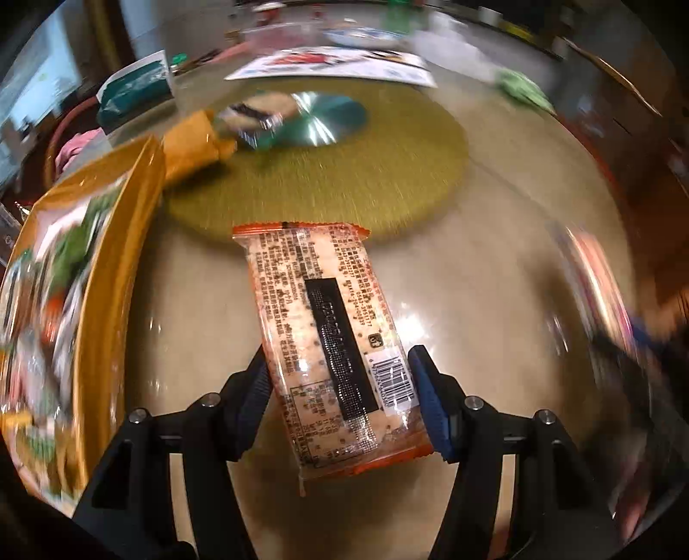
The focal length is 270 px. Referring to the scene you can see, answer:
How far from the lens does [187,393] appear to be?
13.6 cm

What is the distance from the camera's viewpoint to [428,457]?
0.12 m

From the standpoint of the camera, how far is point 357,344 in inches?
3.97

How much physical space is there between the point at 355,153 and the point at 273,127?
2.86 inches

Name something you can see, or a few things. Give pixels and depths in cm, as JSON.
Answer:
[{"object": "gold turntable", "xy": [366, 172], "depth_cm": 19.0}, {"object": "yellow-orange tray", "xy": [116, 258], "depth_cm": 11.5}, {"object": "green disc", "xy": [318, 116], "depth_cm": 22.2}, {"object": "orange-edged cracker pack", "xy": [318, 310], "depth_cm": 10.4}]

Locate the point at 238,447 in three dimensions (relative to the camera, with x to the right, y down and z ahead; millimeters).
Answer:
(-31, 48, 64)

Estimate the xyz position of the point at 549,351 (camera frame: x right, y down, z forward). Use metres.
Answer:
(0.153, 0.049, 0.147)

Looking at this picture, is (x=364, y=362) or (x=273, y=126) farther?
(x=273, y=126)

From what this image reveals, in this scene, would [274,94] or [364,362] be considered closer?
[364,362]

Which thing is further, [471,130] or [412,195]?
[471,130]

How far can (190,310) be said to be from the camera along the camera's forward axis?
0.529ft

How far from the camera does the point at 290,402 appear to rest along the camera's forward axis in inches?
3.47

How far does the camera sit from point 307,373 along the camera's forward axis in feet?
0.30

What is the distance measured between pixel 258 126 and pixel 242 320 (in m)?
0.16

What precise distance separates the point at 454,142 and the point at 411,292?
0.17 meters

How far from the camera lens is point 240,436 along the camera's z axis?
6.7 cm

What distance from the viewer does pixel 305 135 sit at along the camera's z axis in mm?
209

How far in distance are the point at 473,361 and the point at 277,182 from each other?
186mm
